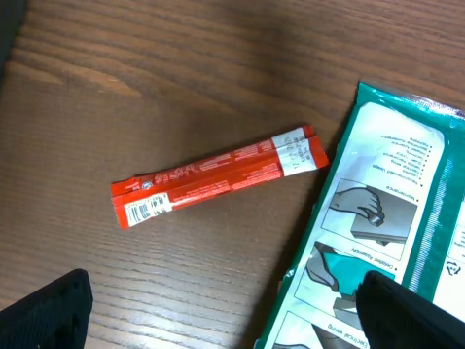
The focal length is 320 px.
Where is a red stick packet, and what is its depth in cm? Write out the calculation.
Pixel: (152, 194)
Edge pixels: (113, 207), (319, 143)
Size in the image = √((319 − 113)² + (207 − 143)²) = 216 px
Actual size ≈ 15.6 cm
Distance from the camera = focal length × actual size ÷ size in the image = 320 × 15.6 ÷ 216 = 23.1 cm
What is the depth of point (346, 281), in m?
0.19
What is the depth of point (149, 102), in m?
0.24
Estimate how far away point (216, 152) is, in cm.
23.8
